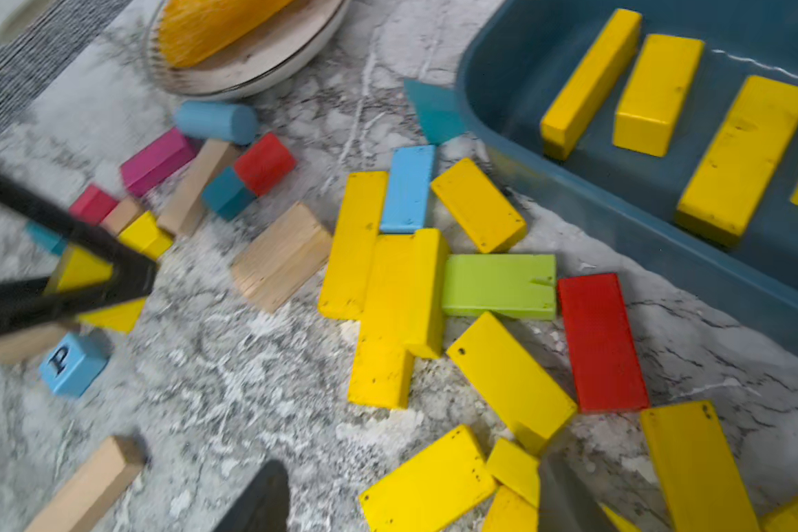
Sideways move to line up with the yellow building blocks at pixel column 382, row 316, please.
2 centimeters to the left
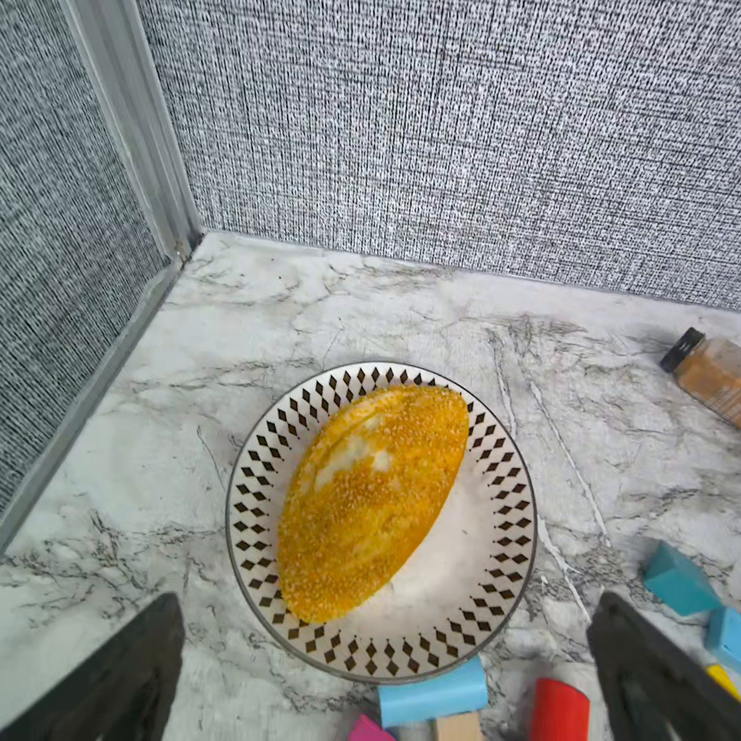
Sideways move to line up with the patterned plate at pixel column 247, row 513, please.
8 centimeters to the left
